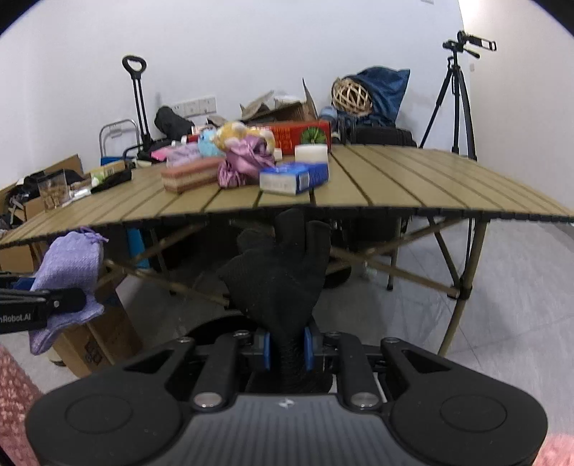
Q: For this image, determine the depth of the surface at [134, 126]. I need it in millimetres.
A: About 1174 mm
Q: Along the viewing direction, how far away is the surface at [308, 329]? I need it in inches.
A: About 4.6 in
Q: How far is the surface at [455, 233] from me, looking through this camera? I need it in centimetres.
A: About 125.3 cm
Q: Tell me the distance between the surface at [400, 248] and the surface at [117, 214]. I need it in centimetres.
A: About 113.5 cm
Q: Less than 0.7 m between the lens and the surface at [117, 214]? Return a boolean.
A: True
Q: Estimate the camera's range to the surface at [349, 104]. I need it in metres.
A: About 1.004 m
